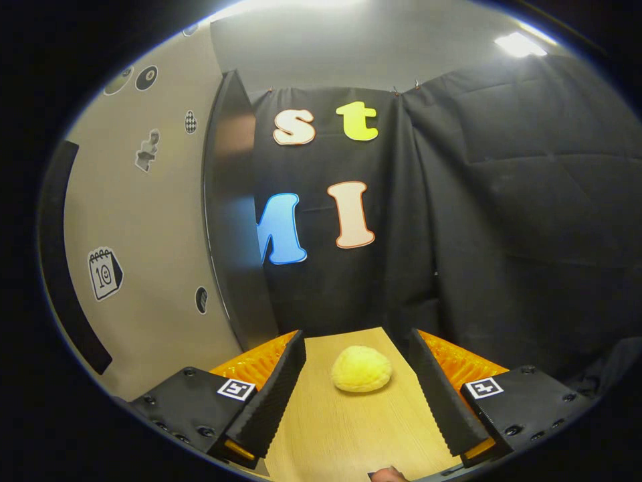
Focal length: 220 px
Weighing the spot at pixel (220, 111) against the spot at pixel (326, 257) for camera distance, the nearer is the spot at pixel (220, 111).
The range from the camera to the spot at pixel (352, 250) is 850 mm.
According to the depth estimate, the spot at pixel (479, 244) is 611 mm from the camera.
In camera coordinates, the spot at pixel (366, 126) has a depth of 851 mm.
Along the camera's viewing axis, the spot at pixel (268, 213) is 797 mm out.
